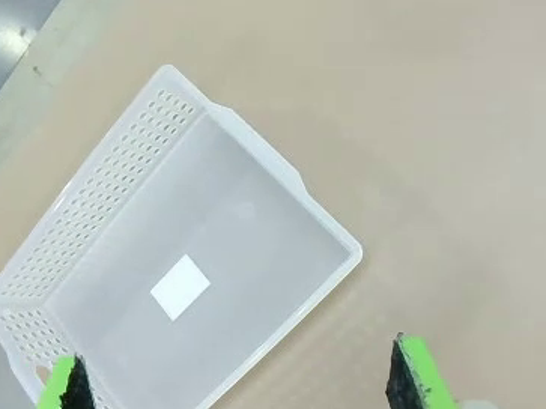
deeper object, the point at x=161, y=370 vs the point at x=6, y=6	point at x=6, y=6
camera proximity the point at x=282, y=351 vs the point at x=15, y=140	point at x=282, y=351
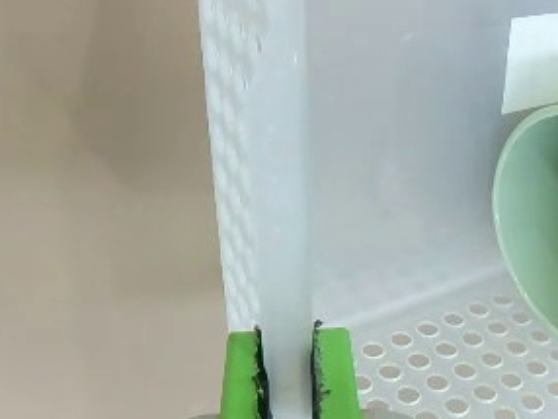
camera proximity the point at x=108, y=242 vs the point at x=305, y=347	point at x=305, y=347
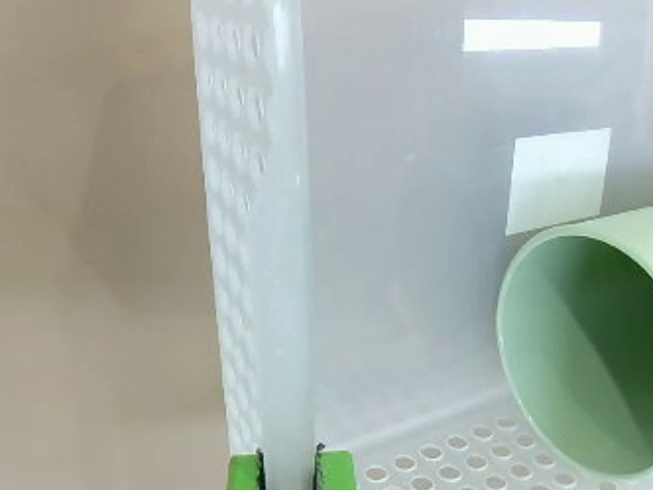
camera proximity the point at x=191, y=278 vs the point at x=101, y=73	point at x=101, y=73
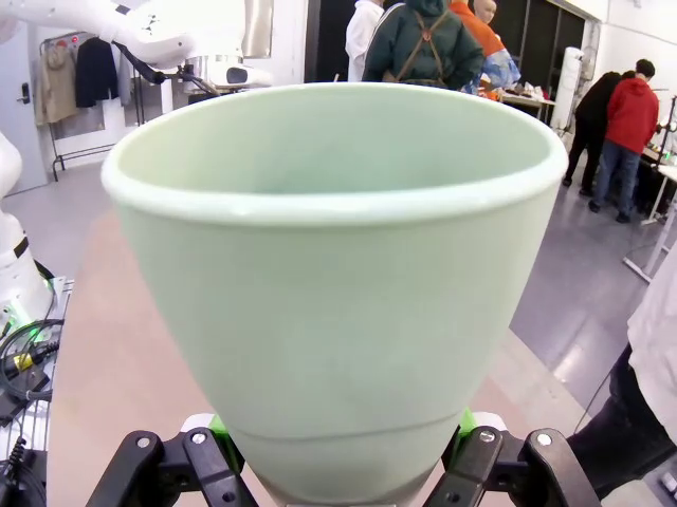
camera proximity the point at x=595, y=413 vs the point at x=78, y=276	point at x=78, y=276
